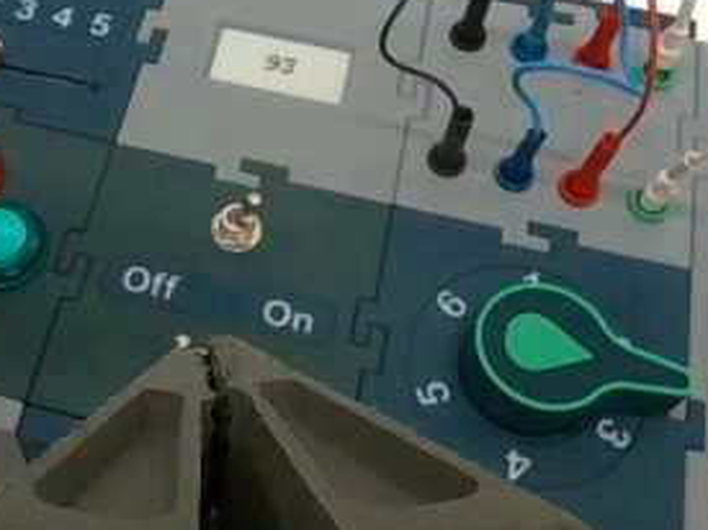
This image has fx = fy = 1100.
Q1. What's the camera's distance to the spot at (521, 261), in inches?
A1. about 15.2 in

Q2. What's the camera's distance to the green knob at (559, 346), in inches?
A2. about 13.8 in

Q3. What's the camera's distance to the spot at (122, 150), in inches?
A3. about 15.1 in

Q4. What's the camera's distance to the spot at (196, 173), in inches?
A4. about 15.1 in

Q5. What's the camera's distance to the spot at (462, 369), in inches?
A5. about 14.2 in

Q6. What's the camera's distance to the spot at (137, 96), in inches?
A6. about 15.5 in

